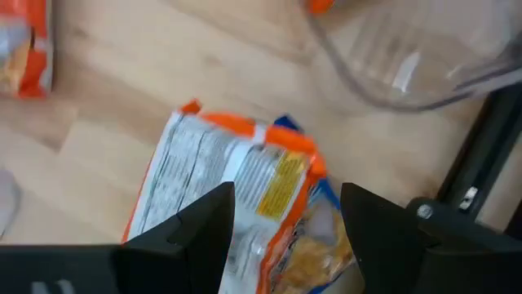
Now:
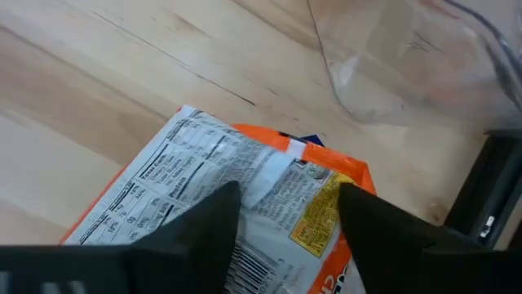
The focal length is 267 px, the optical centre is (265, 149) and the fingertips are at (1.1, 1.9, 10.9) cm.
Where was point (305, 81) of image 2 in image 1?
[297, 88]
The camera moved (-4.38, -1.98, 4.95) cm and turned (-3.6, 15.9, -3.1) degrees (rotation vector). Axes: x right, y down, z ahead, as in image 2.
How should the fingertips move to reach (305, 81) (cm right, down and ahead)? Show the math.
Match in image 1: (297, 88)
Lens distortion: small
Without the rotation = (297, 88) rotated by (3.6, -15.9, 3.1) degrees = (226, 70)
Shift in x = 226 − 305 = -79 px
Pixels from centre = 226 − 265 = -39 px
Depth = (focal length × move right − pixels from centre × move ahead) ÷ shift = (267 × (-4.38) − (-39) × 4.95) ÷ (-79) = (-1169.46 − (-193.05)) ÷ (-79) = -976.41 ÷ (-79) = 12.4 cm
Right of the camera = (x − centre x) × depth ÷ focal length = (305 − 265) × 12.4 ÷ 267 = 1.9 cm
Down from the camera = (y − centre y) × depth ÷ focal length = (81 − 149) × 12.4 ÷ 267 = -3.2 cm
From the fingertips = (right, down, depth) − fingertips = (1.9, -3.2, 12.4) − (1.1, 1.9, 10.9) = (0.8, -5.1, 1.5) cm
Between the fingers? no
